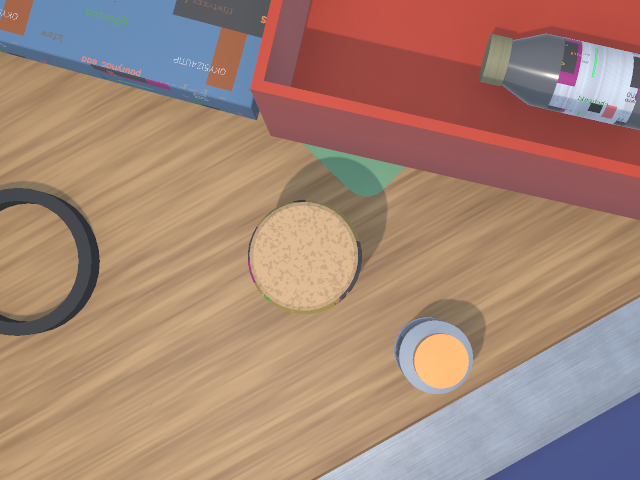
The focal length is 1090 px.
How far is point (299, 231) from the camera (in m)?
0.563
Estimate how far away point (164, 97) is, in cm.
70.5
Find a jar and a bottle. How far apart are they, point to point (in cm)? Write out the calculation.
Jar: at (304, 257), depth ≈ 56.2 cm
Bottle: at (433, 355), depth ≈ 60.1 cm
Difference across the image ≈ 8.9 cm
Depth difference = 60.1 − 56.2 = 3.9 cm
Total distance = √(difference across the image² + depth difference²) = √(8.9² + 3.9²) = 9.7 cm
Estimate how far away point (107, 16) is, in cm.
65.6
